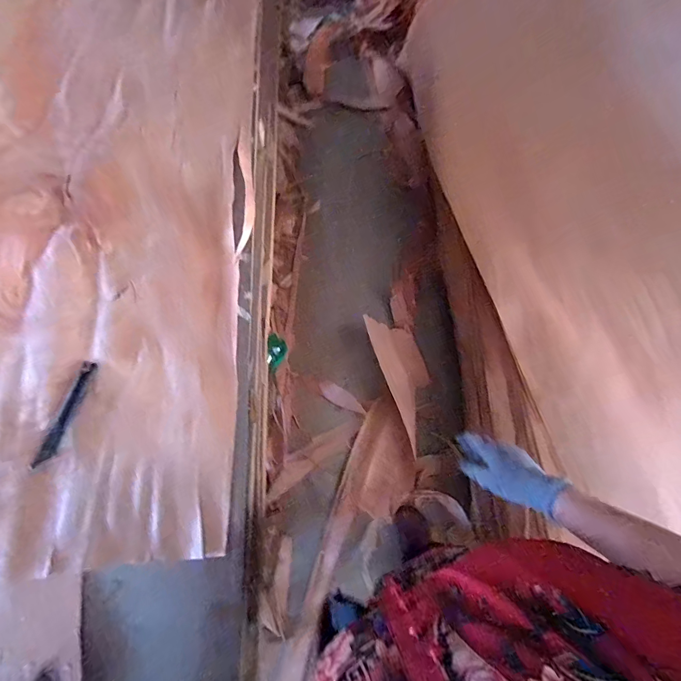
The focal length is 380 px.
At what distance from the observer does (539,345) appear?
104.3cm

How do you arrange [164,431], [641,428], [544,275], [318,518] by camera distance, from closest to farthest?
[164,431]
[641,428]
[544,275]
[318,518]

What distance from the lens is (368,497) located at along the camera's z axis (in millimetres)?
1219

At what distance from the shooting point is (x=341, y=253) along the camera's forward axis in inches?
63.07

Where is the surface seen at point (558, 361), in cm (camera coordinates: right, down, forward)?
(58.9, 5.8, 102.8)

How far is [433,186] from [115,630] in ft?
4.901

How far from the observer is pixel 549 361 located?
103.0 centimetres

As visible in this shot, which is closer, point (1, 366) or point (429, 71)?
point (1, 366)

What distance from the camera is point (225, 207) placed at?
28.77 inches

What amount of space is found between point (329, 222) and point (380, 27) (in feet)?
3.426

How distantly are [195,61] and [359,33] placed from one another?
1341 millimetres

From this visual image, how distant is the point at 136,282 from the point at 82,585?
44.2 centimetres

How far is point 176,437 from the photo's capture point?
561mm

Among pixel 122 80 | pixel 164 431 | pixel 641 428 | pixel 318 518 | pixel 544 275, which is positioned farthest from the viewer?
pixel 318 518

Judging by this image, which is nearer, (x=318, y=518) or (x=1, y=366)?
(x=1, y=366)

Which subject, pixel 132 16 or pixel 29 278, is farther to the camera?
pixel 132 16

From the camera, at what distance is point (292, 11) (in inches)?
82.74

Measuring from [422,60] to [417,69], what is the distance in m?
0.041

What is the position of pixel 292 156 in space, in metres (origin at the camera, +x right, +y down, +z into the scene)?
(-0.228, -0.868, 1.790)

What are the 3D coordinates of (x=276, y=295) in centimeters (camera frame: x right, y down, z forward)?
(-25.3, -17.9, 150.5)

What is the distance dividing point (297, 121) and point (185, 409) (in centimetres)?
165.3

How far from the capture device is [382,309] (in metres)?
1.466

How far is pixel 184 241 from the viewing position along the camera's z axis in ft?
2.246
